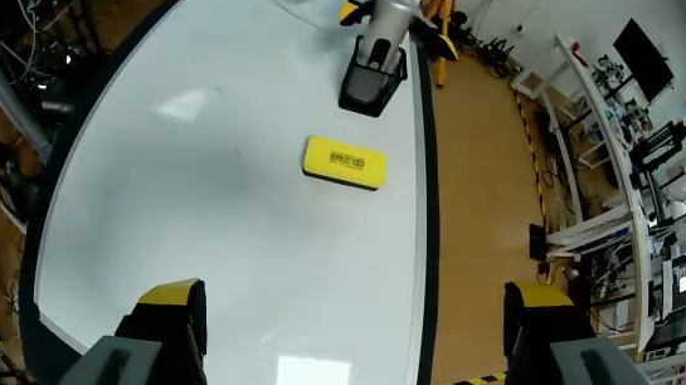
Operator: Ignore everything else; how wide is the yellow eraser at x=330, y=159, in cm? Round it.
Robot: I'd estimate 5 cm.
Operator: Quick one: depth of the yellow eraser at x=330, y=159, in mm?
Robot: Around 342 mm.
